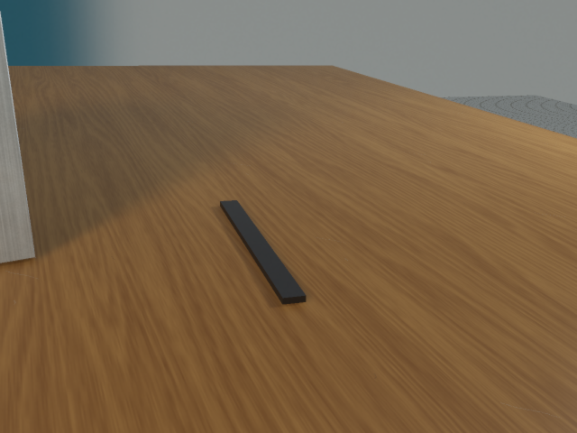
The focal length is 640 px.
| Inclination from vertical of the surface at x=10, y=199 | 14° |
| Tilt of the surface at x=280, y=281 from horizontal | 0° |
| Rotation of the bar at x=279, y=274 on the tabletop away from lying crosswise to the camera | 72° |
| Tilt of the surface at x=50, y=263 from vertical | 90° |
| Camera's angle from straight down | 70° |
